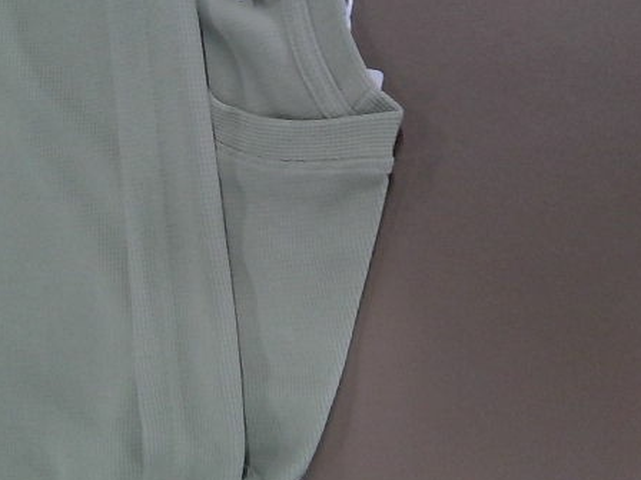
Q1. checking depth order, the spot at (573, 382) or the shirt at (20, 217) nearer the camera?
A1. spot at (573, 382)

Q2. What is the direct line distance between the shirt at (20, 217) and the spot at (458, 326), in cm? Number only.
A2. 22.1

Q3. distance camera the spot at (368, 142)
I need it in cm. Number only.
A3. 27.8

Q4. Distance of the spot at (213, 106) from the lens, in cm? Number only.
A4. 29.9

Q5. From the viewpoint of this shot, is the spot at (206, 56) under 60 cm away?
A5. Yes.

